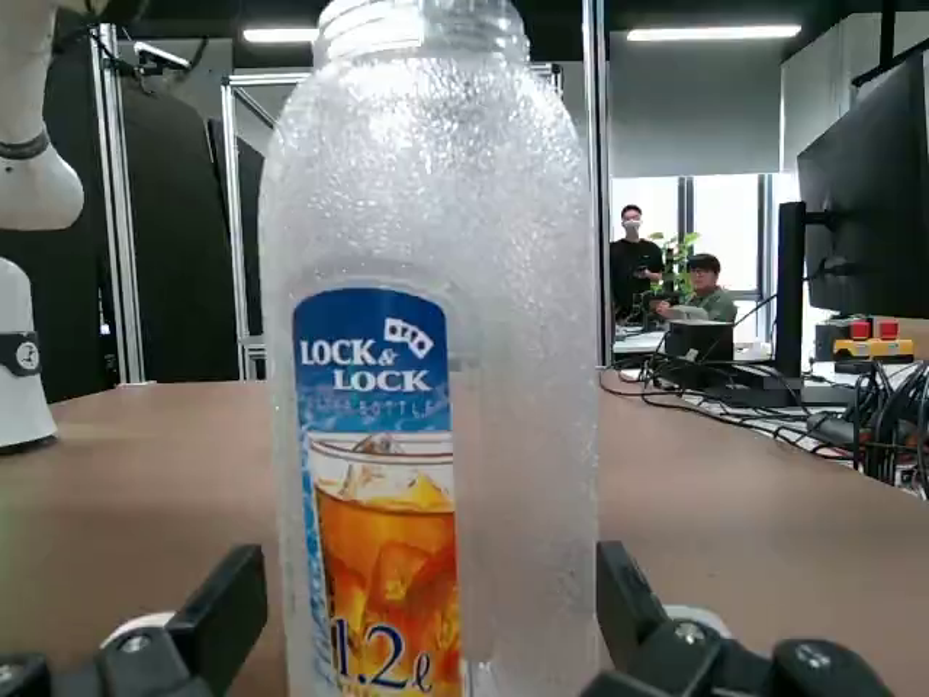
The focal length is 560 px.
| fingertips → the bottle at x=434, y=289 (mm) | 78 |
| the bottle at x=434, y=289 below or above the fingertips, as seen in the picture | above |
